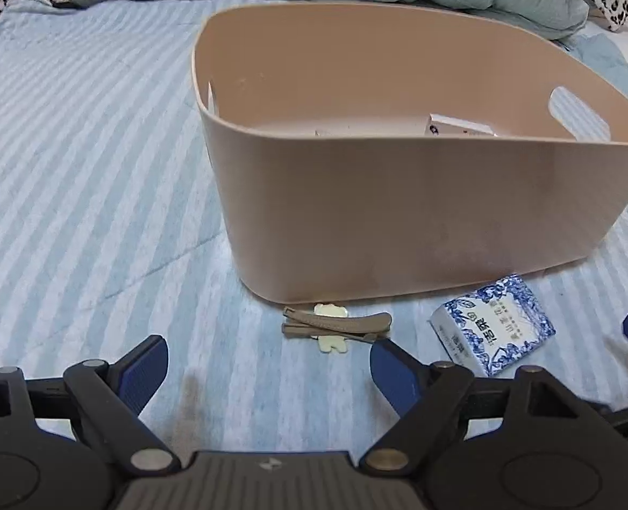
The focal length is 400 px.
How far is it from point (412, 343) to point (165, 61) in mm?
394

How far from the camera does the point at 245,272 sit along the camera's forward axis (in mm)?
201

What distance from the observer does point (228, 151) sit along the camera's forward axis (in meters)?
0.139

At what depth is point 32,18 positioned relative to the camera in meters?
0.513

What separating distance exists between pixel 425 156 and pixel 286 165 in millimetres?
51

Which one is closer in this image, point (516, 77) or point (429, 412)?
point (429, 412)

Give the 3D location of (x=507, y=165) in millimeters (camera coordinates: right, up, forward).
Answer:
(81, 36, 150)

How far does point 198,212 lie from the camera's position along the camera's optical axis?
252 mm

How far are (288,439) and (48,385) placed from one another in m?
0.115

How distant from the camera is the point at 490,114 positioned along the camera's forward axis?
1.117ft

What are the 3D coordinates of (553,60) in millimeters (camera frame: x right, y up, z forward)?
(211, 163, 271)

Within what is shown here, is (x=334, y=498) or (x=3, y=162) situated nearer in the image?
(x=334, y=498)

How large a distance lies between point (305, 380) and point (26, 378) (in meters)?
0.148

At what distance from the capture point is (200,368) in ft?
0.609

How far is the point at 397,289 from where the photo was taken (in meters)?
0.214

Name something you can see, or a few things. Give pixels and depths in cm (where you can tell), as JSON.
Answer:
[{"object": "white box", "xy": [457, 128]}, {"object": "bin", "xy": [420, 217], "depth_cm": 16.8}]

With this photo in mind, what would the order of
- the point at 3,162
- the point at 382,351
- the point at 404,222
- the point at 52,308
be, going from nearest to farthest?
the point at 382,351 < the point at 404,222 < the point at 52,308 < the point at 3,162

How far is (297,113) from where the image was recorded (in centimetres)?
31.3
